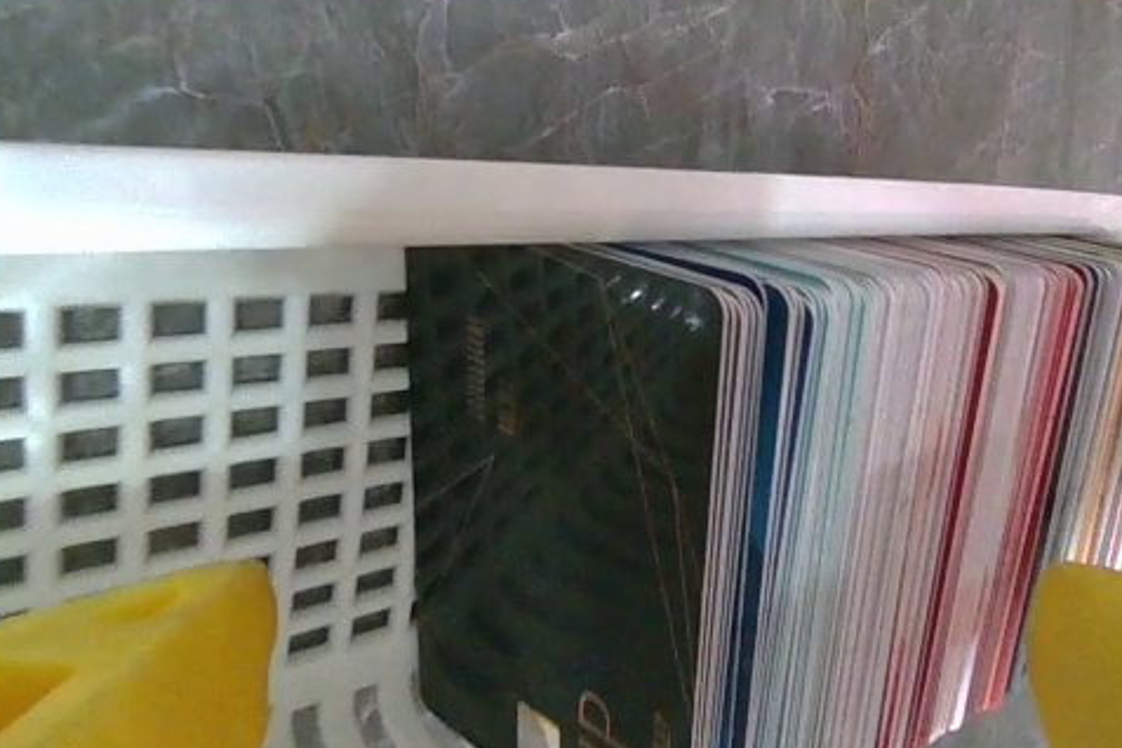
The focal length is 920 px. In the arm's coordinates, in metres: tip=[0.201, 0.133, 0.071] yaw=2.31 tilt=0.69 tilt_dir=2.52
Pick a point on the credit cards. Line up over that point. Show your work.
Credit cards: pixel (833, 506)
Where the gripper would land: (492, 470)
Error right in the image ≈ 0.031 m
Error up in the image ≈ -0.003 m
Image right, in the arm's axes = (cos(yaw), sin(yaw)) = (cos(2.31), sin(2.31)) = (-0.674, 0.739)
Image up, in the arm's axes = (-sin(yaw), cos(yaw)) = (-0.739, -0.674)
Move = error right × image right + error up × image up = 0.031 × (-0.674, 0.739) + (-0.003) × (-0.739, -0.674) = (-0.019, 0.025) m
Target = tip + move = (0.201, 0.133) + (-0.019, 0.025) = (0.182, 0.158) m
Length of the move = √((-0.019)² + 0.025²) = 0.031 m
Lined up before moving (within 0.02 m)? 0.031 ≥ 0.02, so no
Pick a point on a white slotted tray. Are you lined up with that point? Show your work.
White slotted tray: pixel (130, 412)
Where the gripper would land: (492, 470)
Error right in the image ≈ -0.036 m
Error up in the image ≈ 0.011 m
Image right, in the arm's axes = (cos(yaw), sin(yaw)) = (cos(2.31), sin(2.31)) = (-0.674, 0.739)
Image up, in the arm's axes = (-sin(yaw), cos(yaw)) = (-0.739, -0.674)
Move = error right × image right + error up × image up = -0.036 × (-0.674, 0.739) + 0.011 × (-0.739, -0.674) = (0.016, -0.034) m
Target = tip + move = (0.201, 0.133) + (0.016, -0.034) = (0.217, 0.099) m
Length of the move = √(0.016² + (-0.034)²) = 0.038 m
Lined up (within 0.02 m)? 0.038 ≥ 0.02, so no
